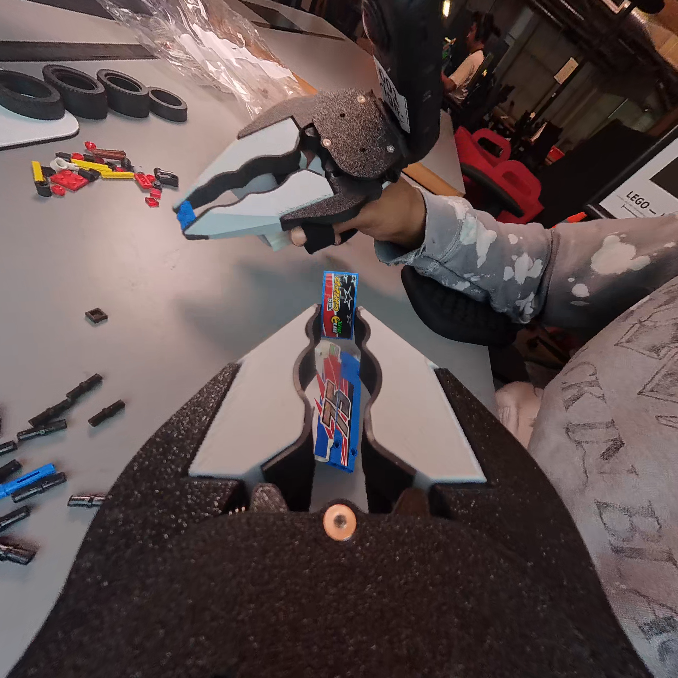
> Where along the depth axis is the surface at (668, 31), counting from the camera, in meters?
around 3.773 m
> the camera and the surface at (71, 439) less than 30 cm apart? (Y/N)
Y
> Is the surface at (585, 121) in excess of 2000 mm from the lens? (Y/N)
Y
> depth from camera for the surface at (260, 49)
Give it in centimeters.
around 53.4 cm
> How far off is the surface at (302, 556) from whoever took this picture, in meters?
around 0.047 m
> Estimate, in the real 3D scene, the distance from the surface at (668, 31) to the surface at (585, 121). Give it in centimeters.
around 107.4 cm
